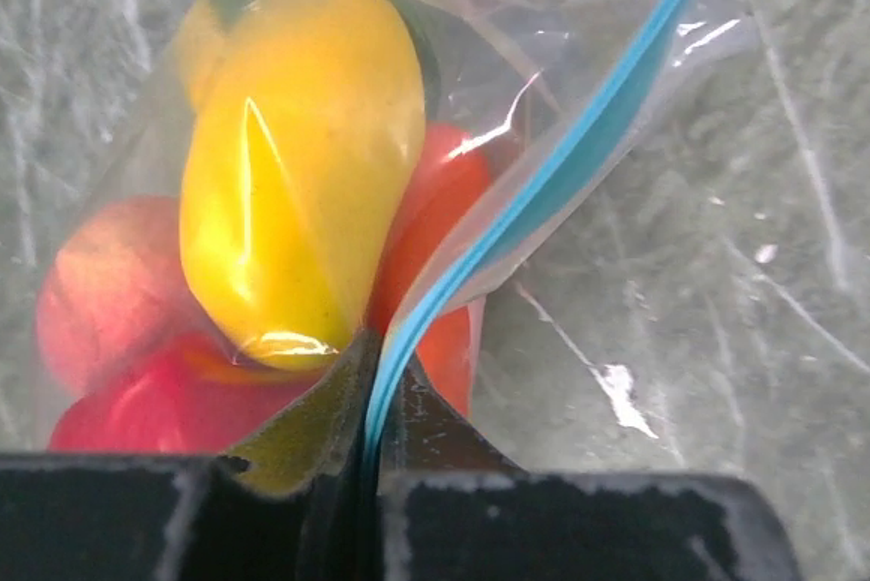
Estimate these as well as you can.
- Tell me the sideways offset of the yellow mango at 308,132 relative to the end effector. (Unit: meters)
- 0.020 m to the left.
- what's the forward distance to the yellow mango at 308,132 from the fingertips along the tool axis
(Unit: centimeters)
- It's 4.5 cm.
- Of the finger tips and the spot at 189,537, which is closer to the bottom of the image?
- The spot at 189,537 is closer to the bottom edge than the finger tips.
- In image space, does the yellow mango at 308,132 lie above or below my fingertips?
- The yellow mango at 308,132 appears above the fingertips in the photo.
